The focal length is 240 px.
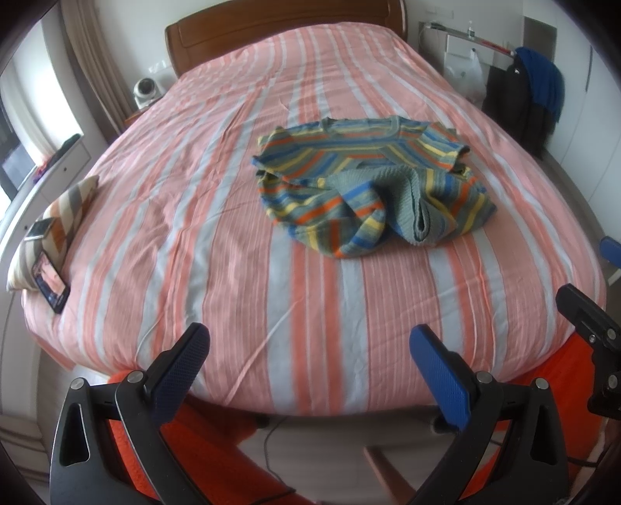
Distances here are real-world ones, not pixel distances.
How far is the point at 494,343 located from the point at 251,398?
175 millimetres

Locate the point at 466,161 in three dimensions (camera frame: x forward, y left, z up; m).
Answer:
(0.209, -0.174, 0.107)

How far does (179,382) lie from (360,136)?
0.873ft

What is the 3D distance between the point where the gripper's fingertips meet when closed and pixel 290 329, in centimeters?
2.9

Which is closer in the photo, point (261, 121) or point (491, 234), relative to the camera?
point (491, 234)

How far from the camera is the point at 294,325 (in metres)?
0.155

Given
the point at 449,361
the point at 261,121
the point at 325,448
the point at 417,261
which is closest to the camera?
the point at 449,361

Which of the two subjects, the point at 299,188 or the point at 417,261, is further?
the point at 299,188

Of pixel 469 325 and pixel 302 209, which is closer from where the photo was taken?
pixel 469 325

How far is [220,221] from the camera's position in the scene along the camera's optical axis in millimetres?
206

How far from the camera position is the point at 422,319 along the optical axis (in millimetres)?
142

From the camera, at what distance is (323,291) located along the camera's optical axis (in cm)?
16.3

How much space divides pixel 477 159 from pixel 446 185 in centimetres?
12.0

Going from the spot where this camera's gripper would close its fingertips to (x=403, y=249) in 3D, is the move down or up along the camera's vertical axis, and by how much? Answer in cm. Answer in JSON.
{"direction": "up", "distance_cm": 4.0}

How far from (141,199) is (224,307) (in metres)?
0.214

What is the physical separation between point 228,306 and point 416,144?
0.785ft

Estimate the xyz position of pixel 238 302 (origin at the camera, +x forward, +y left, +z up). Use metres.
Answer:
(0.167, 0.051, -0.033)

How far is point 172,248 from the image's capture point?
0.663 feet

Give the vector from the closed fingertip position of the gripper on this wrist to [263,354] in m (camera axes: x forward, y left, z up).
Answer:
(0.017, 0.029, -0.029)

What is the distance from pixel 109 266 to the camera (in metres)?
0.210

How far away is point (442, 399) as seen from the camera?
0.072m

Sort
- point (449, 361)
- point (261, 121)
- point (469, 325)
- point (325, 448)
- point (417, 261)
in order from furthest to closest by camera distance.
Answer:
1. point (325, 448)
2. point (261, 121)
3. point (417, 261)
4. point (469, 325)
5. point (449, 361)

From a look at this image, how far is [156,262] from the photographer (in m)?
0.197

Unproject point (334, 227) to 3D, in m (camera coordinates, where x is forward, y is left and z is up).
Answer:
(0.176, -0.019, 0.022)

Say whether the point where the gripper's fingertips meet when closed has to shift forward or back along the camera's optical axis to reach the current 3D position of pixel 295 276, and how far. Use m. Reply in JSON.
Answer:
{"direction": "forward", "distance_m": 0.040}

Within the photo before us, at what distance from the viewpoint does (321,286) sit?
0.165m

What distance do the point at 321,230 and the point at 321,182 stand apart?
5.4 cm
